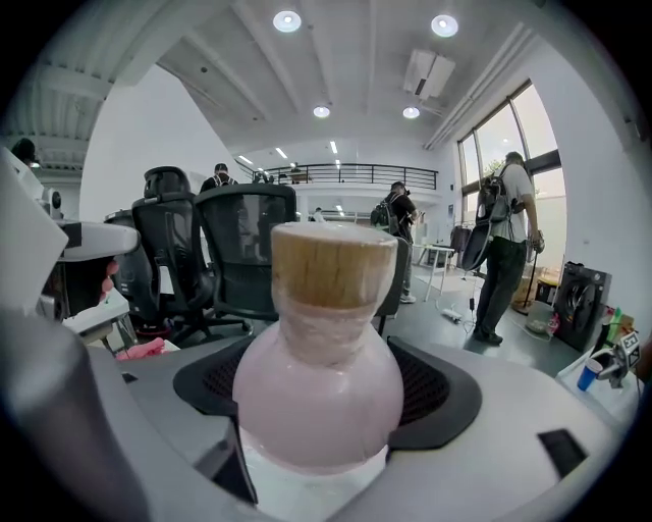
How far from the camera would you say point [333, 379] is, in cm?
5.3 cm
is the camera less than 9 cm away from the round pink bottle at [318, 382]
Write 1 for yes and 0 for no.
1
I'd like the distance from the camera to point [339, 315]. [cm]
5.6 cm
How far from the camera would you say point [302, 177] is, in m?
5.177 m
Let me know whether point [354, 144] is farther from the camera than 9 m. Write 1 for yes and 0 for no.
0
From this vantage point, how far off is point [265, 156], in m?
5.026 m
